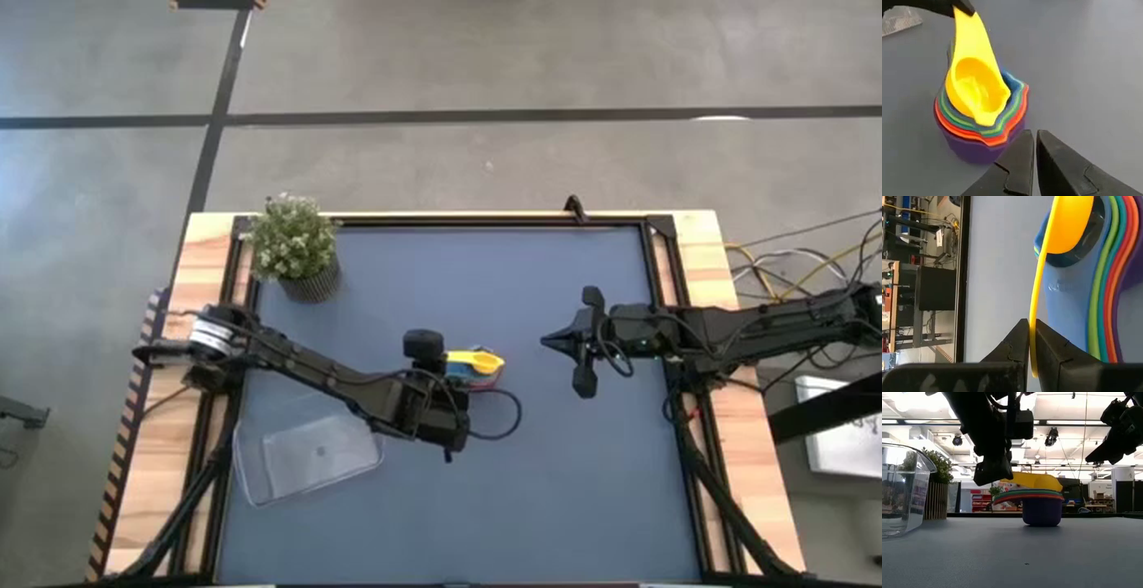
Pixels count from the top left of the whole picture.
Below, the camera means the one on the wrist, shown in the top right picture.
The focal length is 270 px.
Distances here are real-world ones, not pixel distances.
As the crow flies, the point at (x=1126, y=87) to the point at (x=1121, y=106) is 3 centimetres.
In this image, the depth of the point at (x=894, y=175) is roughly 24 centimetres.
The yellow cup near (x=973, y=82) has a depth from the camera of 22 centimetres.
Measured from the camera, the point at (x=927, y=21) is 42 centimetres away.
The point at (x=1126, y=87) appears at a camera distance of 31 centimetres.
